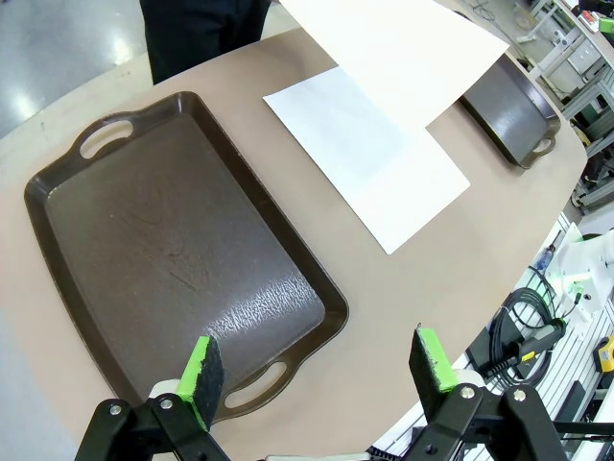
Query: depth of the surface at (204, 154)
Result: I'd say 17.7 inches.
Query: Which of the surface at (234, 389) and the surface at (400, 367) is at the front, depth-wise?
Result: Should be the surface at (234, 389).
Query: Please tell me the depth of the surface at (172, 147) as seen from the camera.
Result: I'd estimate 17.4 inches.
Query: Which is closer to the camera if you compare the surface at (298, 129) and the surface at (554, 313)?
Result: It's the surface at (298, 129).
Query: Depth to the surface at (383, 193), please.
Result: Its depth is about 19.4 inches.
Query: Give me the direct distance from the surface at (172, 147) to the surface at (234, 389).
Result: Roughly 12.7 inches.
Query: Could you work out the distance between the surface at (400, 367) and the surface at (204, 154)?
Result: Roughly 15.2 inches.
